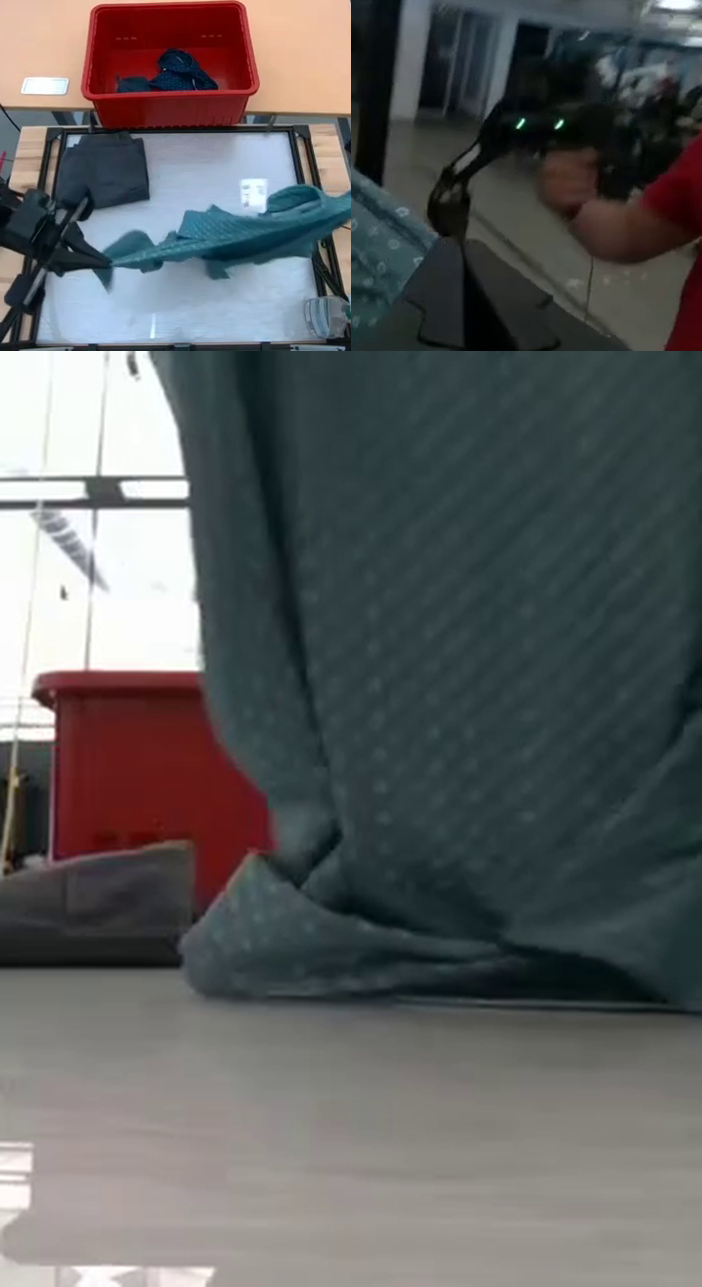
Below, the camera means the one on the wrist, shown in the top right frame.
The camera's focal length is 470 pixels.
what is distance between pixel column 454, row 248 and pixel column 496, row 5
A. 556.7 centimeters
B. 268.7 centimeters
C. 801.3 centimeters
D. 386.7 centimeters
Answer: A
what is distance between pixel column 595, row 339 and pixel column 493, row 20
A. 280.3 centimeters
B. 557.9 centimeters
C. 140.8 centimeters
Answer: B
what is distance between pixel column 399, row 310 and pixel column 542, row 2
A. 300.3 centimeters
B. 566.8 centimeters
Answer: B
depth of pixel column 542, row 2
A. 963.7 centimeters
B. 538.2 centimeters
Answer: B
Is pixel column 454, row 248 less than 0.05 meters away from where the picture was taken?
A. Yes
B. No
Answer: B
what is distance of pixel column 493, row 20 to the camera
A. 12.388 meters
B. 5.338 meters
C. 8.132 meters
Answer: B
